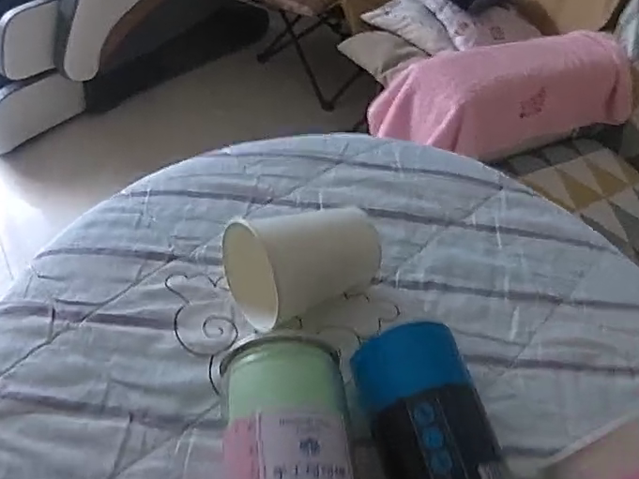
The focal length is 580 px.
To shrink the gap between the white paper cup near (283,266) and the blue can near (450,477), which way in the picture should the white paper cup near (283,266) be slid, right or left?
right
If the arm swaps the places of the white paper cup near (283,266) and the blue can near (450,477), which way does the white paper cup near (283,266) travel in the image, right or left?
right
